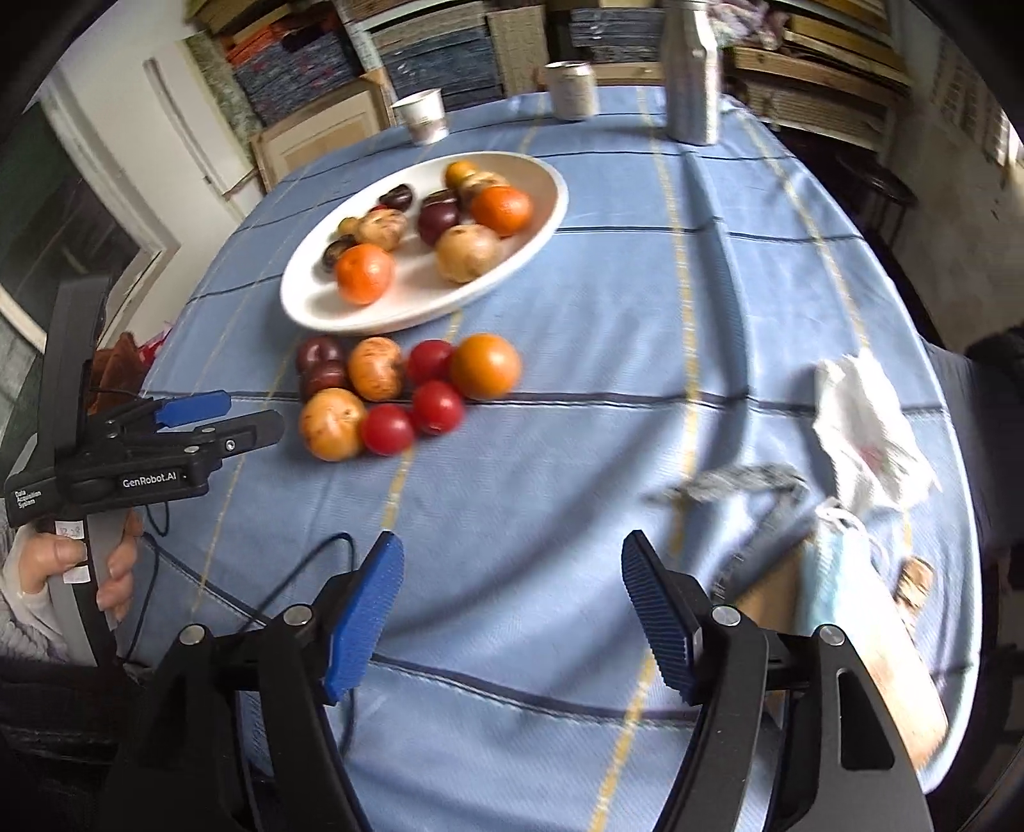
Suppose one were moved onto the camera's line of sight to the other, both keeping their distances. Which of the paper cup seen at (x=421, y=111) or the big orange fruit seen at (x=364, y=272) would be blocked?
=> The paper cup.
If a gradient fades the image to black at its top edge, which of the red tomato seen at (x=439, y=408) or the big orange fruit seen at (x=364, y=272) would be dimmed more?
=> The big orange fruit.
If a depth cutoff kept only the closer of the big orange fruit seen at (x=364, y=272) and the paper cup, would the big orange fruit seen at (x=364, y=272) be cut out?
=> No.
